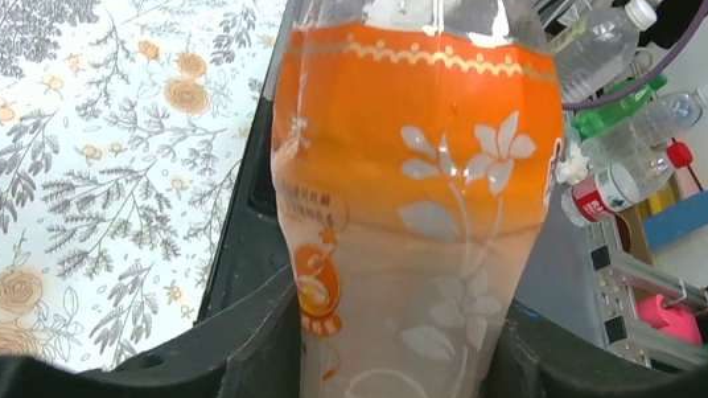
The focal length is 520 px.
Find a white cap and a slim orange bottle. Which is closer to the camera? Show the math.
White cap: at (638, 9), depth ≈ 65.2 cm
Slim orange bottle: at (419, 105), depth ≈ 7.6 cm
Depths: 7.6 < 65.2
Answer: slim orange bottle
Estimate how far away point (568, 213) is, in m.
0.748
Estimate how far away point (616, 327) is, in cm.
67.4
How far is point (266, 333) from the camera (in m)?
0.085
